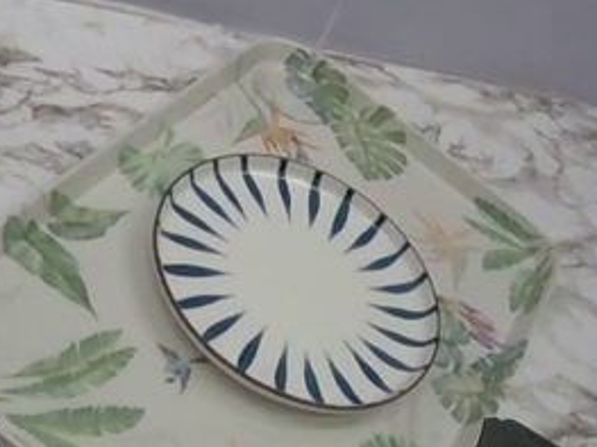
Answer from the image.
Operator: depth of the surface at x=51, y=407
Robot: It's 45.6 centimetres away.
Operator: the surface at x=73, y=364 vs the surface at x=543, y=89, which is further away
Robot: The surface at x=543, y=89 is the farther one.
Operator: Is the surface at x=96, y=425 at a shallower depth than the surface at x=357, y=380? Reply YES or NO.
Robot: YES
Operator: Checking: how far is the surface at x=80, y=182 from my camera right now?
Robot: 56.3 centimetres.
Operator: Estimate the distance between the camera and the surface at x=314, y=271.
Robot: It's about 59.5 centimetres away.
